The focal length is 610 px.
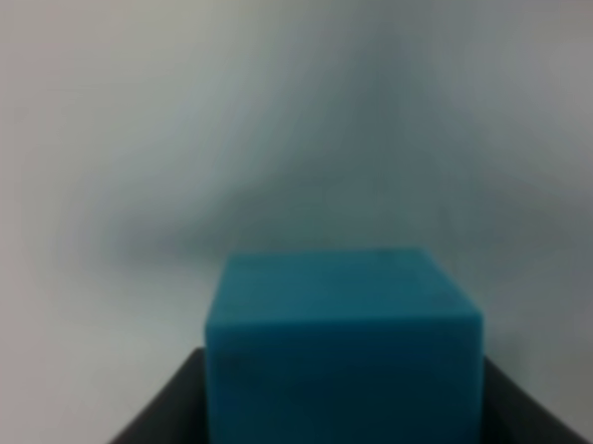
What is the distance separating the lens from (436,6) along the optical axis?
167 millimetres

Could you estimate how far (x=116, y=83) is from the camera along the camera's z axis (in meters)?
0.170

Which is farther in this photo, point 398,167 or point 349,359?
point 398,167

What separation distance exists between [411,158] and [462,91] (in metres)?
0.023

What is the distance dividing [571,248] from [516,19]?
0.218 feet

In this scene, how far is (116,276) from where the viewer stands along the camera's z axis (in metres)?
0.179

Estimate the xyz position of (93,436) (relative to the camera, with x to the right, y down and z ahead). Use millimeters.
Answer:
(-30, 31, 91)

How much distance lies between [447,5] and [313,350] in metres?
0.109

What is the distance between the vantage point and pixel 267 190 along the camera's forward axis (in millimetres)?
175

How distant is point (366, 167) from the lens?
0.569 ft

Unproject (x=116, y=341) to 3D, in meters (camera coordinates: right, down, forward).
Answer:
(-0.053, 0.035, 0.181)

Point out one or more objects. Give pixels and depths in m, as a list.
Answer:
- blue block (343, 350): 0.105 m

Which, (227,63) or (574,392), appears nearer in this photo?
(574,392)

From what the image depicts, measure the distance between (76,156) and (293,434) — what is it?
4.17 inches

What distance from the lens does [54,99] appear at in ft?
0.559

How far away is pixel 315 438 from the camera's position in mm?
106

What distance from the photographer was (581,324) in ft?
0.591
